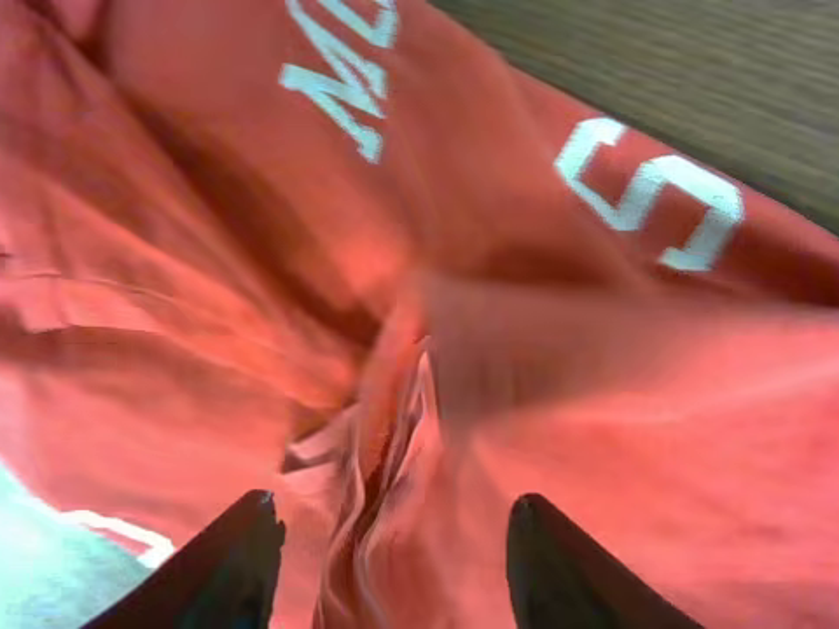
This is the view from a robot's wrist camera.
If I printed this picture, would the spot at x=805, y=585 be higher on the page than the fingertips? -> No.
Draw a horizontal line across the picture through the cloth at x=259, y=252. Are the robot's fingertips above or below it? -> Below.
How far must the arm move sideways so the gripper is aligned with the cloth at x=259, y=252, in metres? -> Left 0.043 m.
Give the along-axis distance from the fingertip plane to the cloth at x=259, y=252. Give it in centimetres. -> 10.2 cm.
